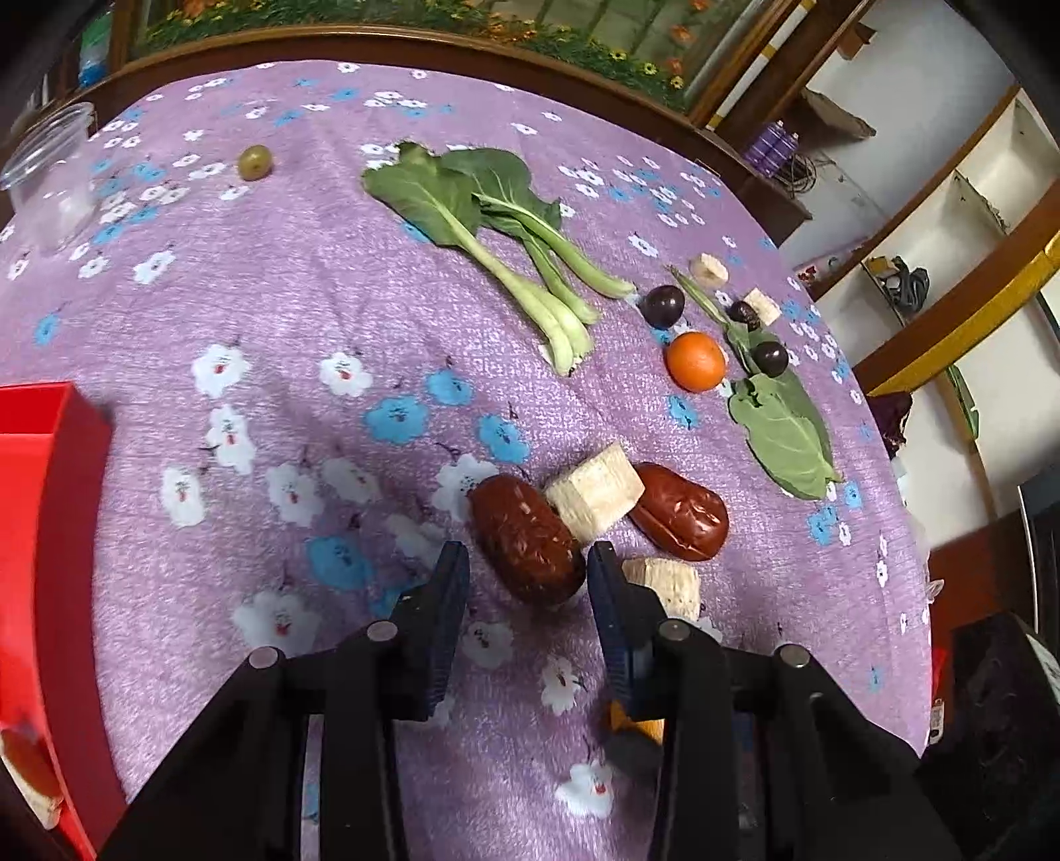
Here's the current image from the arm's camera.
### With x increasing to the right across the image, is the x-coordinate of the green leaf greater than that of the dark red date?
Yes

### To put the green leaf at the image centre by turning the camera, should the camera turn right or left?
Right

### If the picture loses rows of pixels from its bottom, does the dark red date outlast the green grape near (256, 161)?
No

### If the camera may only move in a straight line, which of the green leaf or the dark red date is the shorter trip to bump?
The dark red date

### Suppose an object were set at the exact midpoint of the dark red date and the green grape near (256, 161). Would it show up left of the dark red date in the image?
Yes

### Assuming the dark red date and the green leaf were identical in real size, which would cover more pixels, the dark red date or the green leaf?
The dark red date

